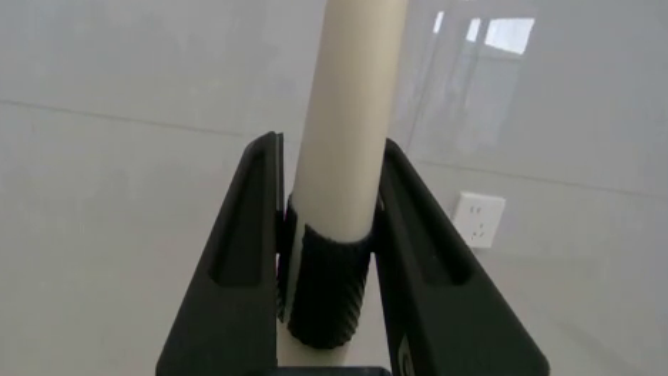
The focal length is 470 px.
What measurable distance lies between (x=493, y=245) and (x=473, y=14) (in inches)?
14.00

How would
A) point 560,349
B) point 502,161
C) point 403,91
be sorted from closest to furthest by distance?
point 403,91 → point 502,161 → point 560,349

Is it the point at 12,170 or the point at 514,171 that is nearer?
the point at 12,170

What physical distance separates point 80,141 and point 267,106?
209 mm

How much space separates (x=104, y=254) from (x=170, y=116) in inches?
7.11

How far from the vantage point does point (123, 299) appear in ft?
1.793

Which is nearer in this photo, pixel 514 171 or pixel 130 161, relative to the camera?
pixel 130 161

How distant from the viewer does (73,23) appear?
43.5cm

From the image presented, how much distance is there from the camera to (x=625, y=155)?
797 mm

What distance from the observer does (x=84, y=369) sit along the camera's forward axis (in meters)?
0.555

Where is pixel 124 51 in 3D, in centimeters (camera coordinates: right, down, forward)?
(-21.9, -14.1, 46.1)

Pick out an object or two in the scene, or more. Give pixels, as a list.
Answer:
- knife handle [351, 100]

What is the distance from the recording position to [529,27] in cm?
63.0

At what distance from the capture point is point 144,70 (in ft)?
1.557

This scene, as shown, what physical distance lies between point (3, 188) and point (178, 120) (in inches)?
7.74

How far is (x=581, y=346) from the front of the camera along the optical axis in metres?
0.943

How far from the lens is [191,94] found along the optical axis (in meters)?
0.502

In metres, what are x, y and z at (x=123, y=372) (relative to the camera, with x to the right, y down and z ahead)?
(-0.273, 0.238, 0.577)
